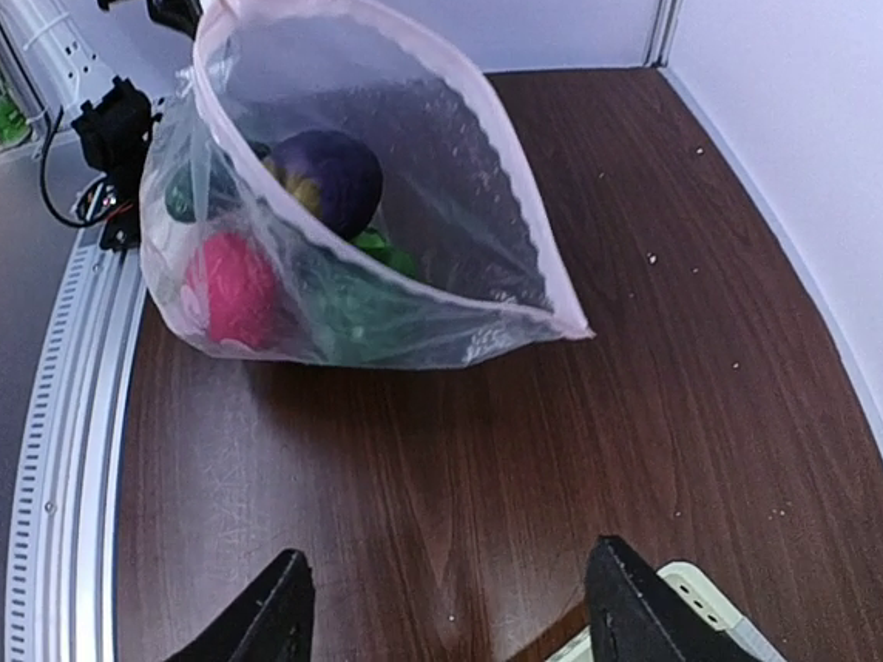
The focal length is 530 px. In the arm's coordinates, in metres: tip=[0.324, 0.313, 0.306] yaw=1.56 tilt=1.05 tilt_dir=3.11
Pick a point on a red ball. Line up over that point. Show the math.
Red ball: at (229, 275)
Spot straight below the gripper: (442, 609)
Error right in the image ~ -0.116 m
Error up in the image ~ 0.157 m
Image right, in the arm's axes = (cos(yaw), sin(yaw)) = (cos(1.56), sin(1.56)) = (0.011, 1.000)
Image up, in the arm's axes = (-sin(yaw), cos(yaw)) = (-1.000, 0.011)
Move = error right * image right + error up * image up = -0.116 * (0.011, 1.000) + 0.157 * (-1.000, 0.011) = (-0.158, -0.114) m
Target = tip + move = (0.324, 0.313) + (-0.158, -0.114) = (0.166, 0.199) m
Length of the move = sqrt((-0.158)**2 + (-0.114)**2) = 0.195 m
Lined up already (within 0.02 m)? 0.195 >= 0.02, so no
